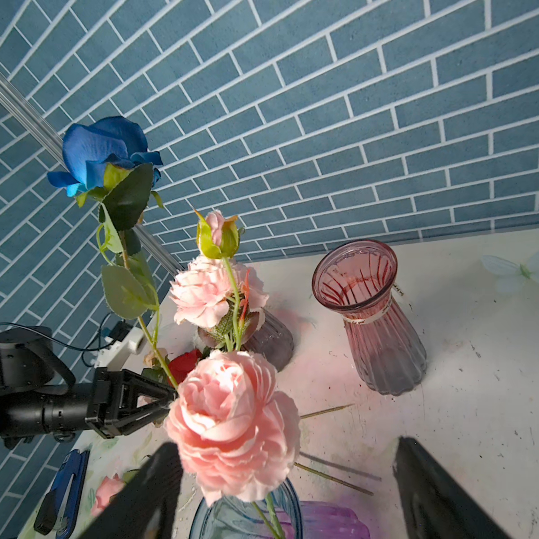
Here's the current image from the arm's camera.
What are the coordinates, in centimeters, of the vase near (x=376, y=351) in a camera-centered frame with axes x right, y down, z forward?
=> (12.1, 8.4, 39.4)
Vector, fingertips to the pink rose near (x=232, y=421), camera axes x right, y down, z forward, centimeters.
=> (-2.4, 1.4, 5.4)
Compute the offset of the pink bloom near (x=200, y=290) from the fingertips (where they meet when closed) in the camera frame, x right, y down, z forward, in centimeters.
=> (-5.8, -4.4, 12.2)
